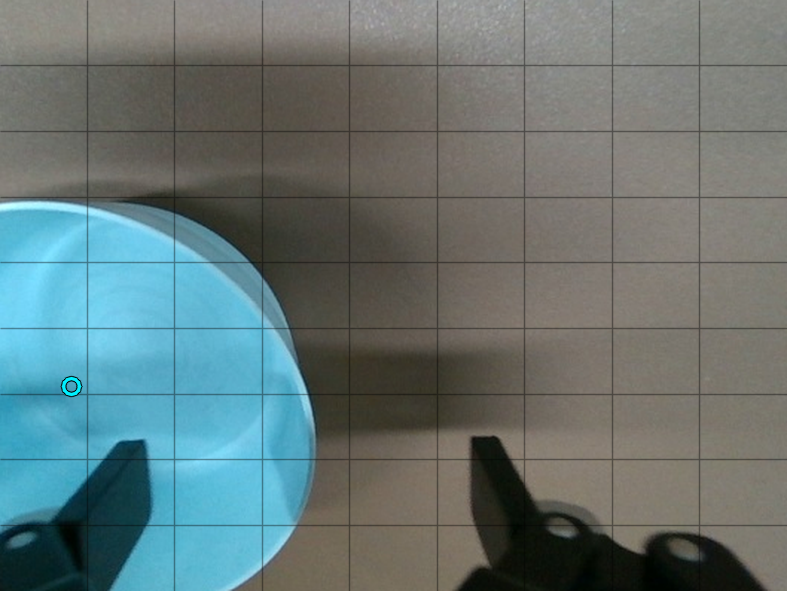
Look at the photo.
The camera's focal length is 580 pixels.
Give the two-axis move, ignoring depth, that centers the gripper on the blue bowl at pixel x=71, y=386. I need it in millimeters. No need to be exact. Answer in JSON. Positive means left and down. {"left_mm": 81, "down_mm": -11}
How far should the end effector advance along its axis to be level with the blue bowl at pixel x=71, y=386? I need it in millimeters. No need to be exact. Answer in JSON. {"estimate_mm": 27}
